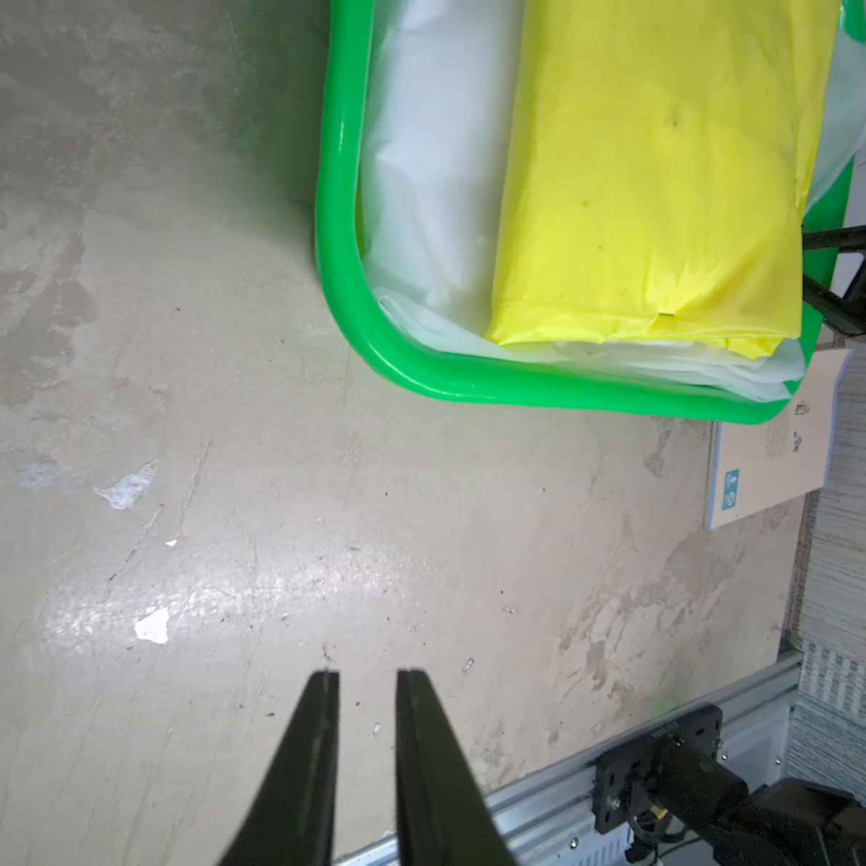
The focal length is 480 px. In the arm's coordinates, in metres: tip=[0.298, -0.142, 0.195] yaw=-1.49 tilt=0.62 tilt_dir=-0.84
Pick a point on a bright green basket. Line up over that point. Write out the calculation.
Bright green basket: pixel (449, 377)
Going straight down, the gripper lands at: (207, 492)
Gap right in the picture ≈ 0.074 m
Gap up in the picture ≈ 0.057 m
Picture right, in the arm's axes = (cos(yaw), sin(yaw)) = (cos(-1.49), sin(-1.49)) = (0.081, -0.997)
Picture up, in the arm's axes = (-sin(yaw), cos(yaw)) = (0.997, 0.081)
Move = gap right × picture right + gap up × picture up = 0.074 × (0.081, -0.997) + 0.057 × (0.997, 0.081) = (0.063, -0.069) m
Target = tip + move = (0.298, -0.142) + (0.063, -0.069) = (0.361, -0.211) m
Length of the move = √(0.063² + (-0.069)²) = 0.093 m
Lined up before the move (within 0.02 m)? 0.093 ≥ 0.02, so no
